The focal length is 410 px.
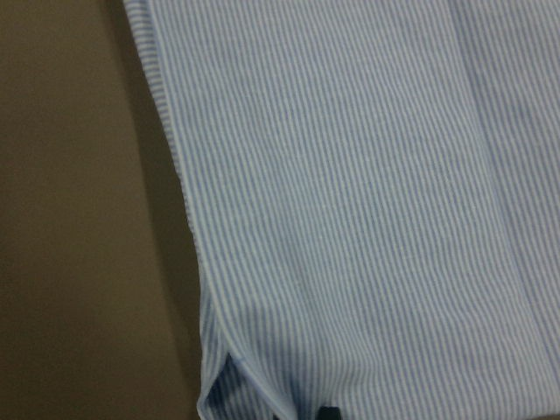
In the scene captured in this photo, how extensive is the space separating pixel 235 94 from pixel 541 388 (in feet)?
0.55

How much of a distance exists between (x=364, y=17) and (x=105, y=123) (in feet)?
0.40

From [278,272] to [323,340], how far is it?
0.03 metres

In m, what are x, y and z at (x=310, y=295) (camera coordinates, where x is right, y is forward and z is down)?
(0.011, 0.152, 0.031)

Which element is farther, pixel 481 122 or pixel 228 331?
pixel 481 122

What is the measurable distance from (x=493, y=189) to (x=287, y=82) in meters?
0.10

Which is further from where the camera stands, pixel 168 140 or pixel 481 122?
pixel 481 122

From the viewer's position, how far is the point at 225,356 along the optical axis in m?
0.15

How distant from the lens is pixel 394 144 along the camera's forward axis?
171mm

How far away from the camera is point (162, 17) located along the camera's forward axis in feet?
0.53

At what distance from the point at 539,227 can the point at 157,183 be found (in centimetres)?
16.0

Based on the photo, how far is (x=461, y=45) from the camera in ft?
0.61

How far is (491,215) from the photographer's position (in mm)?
173

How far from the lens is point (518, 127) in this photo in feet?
0.59

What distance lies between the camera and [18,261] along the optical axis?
15.0 cm

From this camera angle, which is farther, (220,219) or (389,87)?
(389,87)

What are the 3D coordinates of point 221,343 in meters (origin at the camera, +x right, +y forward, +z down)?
(-0.021, 0.147, 0.047)

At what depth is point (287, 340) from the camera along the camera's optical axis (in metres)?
0.14

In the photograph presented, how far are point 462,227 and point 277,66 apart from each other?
0.10 meters

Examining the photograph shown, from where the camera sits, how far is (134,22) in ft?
0.53

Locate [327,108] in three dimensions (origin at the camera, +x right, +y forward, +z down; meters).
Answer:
(0.020, 0.170, -0.044)
